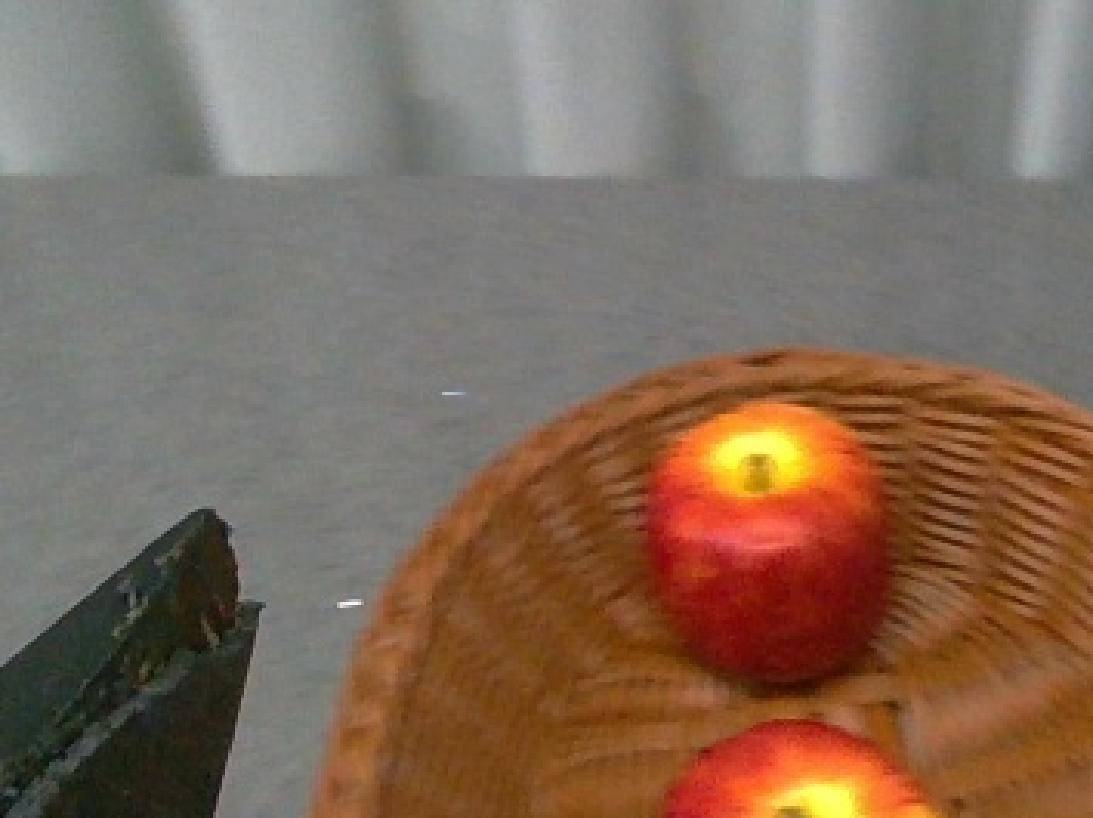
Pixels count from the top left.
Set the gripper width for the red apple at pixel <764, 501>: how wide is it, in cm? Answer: Something like 6.3 centimetres.
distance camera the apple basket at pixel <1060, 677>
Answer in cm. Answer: Approximately 34.7 centimetres.
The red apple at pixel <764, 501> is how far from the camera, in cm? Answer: Its depth is about 32.1 centimetres.
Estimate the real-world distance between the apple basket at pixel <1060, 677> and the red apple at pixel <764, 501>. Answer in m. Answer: I get 0.106 metres.
